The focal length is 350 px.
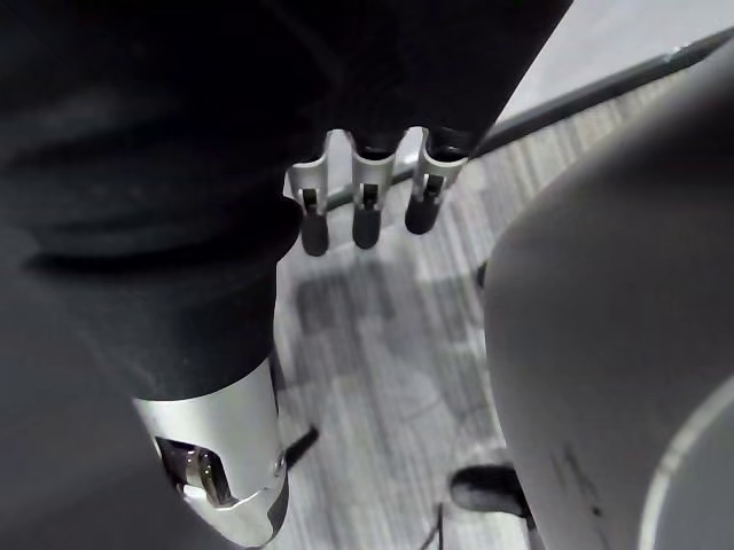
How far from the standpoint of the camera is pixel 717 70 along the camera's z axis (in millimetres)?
143

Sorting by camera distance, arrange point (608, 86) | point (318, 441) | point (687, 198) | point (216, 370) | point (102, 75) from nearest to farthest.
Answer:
1. point (102, 75)
2. point (216, 370)
3. point (687, 198)
4. point (608, 86)
5. point (318, 441)

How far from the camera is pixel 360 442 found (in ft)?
2.093

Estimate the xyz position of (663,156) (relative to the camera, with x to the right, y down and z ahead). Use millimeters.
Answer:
(110, -46, 126)

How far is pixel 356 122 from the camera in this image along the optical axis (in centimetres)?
8.2

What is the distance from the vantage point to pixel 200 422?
7.7 cm

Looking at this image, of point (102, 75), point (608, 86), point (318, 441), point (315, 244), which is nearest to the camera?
point (102, 75)

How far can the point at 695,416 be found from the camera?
4.11 inches

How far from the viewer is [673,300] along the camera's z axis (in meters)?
0.107

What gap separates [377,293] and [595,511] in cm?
52.4

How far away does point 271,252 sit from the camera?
6.5cm

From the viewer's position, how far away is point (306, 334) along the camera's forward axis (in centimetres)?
68.8

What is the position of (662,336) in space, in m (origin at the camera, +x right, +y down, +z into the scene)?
(0.095, 0.016, 0.109)

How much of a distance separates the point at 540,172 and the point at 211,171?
63.0 cm

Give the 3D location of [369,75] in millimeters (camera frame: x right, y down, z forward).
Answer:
(2, -43, 72)

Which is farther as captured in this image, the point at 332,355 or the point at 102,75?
the point at 332,355

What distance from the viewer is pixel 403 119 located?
0.279 feet

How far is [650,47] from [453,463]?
66.2 cm

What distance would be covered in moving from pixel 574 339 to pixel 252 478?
0.399ft

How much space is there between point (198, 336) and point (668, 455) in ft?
0.503

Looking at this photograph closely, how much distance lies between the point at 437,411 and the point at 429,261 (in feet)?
0.858

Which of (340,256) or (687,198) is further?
(340,256)

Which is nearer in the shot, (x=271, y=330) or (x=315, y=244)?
(x=271, y=330)
